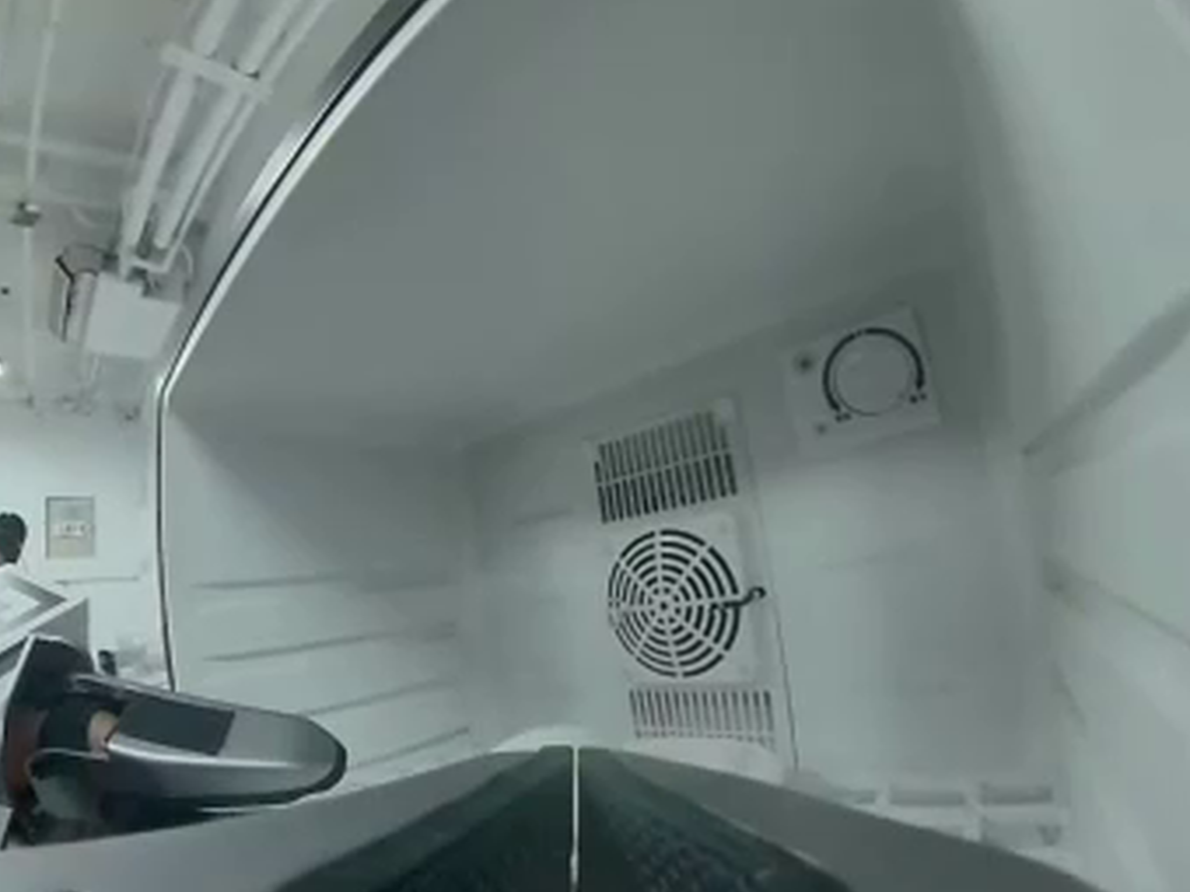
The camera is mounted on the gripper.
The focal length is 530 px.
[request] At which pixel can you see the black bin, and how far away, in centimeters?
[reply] not in this picture
